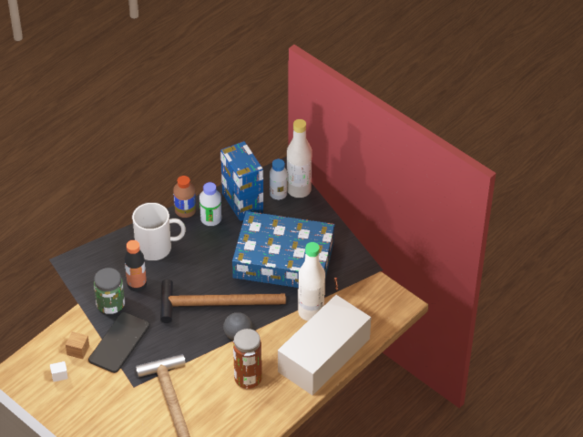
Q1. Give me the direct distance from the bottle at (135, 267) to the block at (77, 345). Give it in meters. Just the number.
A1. 0.23

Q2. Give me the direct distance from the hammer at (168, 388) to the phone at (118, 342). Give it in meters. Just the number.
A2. 0.18

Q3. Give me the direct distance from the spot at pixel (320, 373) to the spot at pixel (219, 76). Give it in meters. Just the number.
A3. 1.78

